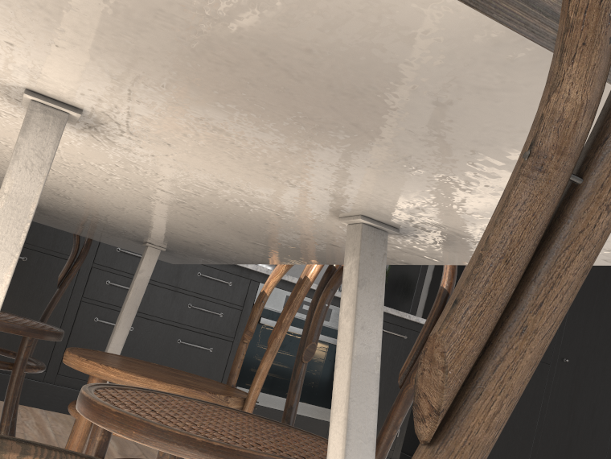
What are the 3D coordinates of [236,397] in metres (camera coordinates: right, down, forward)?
(-0.15, 0.36, 1.52)

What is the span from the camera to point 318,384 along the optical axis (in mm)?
3919

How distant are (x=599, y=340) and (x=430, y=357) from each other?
195 inches

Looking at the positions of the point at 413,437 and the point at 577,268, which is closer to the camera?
the point at 577,268

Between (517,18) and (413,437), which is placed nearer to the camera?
(517,18)

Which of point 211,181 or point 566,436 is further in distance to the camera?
point 566,436

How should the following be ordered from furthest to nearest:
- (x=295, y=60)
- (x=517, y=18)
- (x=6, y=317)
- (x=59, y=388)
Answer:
(x=59, y=388) → (x=6, y=317) → (x=295, y=60) → (x=517, y=18)

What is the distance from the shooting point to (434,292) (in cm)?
487

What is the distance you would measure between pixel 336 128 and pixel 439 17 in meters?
0.21

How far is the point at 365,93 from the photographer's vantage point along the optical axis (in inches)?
17.9

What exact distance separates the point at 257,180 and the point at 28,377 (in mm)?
2912

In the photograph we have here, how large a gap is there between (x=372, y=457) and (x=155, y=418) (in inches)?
14.2

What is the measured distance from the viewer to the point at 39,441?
8.73ft

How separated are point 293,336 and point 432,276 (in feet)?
4.82

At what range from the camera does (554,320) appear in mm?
266

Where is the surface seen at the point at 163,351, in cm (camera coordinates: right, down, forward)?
(-71, 61, 358)

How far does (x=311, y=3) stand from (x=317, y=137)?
8.6 inches

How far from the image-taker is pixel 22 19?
19.7 inches

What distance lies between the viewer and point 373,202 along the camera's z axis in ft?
2.44

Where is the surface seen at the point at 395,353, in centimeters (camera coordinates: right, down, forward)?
(52, 72, 412)

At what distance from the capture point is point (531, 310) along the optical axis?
0.27m

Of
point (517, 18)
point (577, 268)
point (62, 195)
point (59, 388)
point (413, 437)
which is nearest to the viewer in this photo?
point (577, 268)

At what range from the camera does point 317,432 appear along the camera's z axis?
3903 mm
